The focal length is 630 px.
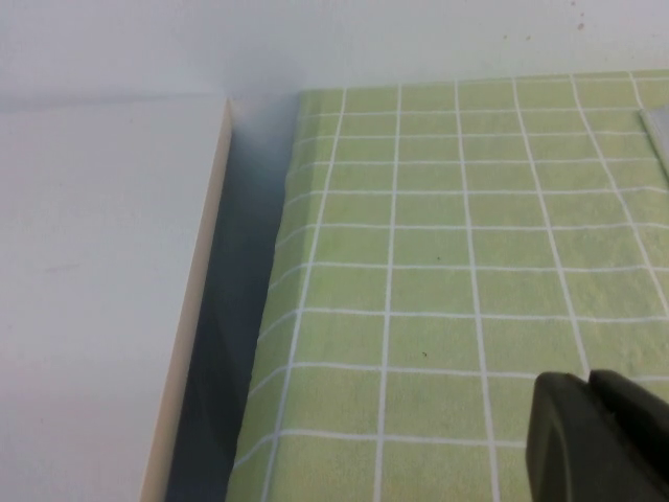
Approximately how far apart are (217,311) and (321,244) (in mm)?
381

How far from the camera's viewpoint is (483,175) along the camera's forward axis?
454 mm

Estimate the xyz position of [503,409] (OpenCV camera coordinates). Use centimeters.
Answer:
(8.1, 7.0, 29.8)

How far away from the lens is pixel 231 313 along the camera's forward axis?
0.759 metres

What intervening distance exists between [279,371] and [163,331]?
7.9cm

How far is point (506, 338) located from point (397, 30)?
0.330 m

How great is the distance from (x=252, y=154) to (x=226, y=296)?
19.2cm

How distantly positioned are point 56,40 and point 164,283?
11.78 inches

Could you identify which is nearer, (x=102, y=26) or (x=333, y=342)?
(x=333, y=342)

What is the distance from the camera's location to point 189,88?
1.934 feet

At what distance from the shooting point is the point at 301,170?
19.16 inches

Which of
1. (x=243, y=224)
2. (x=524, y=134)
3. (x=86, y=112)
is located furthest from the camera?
(x=243, y=224)

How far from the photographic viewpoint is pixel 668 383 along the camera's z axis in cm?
30.1

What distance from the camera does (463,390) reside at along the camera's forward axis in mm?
307

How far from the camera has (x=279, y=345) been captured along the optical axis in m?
0.345

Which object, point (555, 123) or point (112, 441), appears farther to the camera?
point (555, 123)

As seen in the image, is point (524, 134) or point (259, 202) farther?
point (259, 202)

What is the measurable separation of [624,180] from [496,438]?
0.237 m

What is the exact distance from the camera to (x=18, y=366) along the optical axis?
350 millimetres

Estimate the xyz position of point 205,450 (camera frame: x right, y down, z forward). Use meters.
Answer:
(-0.145, 0.221, 0.735)

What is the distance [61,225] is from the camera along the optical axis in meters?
0.452

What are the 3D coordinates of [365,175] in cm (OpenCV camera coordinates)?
(2.5, -6.3, 46.6)

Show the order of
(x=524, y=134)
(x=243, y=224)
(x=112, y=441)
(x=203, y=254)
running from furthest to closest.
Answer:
(x=243, y=224) → (x=524, y=134) → (x=203, y=254) → (x=112, y=441)
